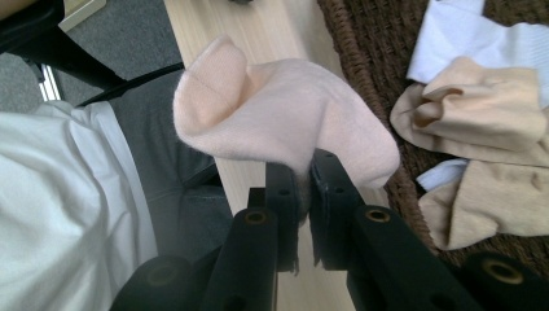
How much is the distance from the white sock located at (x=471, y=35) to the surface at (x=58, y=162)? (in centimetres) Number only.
52

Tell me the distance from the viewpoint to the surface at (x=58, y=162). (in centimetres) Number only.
39

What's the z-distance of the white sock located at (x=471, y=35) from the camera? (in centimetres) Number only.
27

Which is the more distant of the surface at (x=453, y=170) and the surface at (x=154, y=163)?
surface at (x=154, y=163)

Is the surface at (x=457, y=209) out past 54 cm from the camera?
No

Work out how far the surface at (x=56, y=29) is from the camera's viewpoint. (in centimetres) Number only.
45

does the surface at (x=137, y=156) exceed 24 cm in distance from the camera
Yes

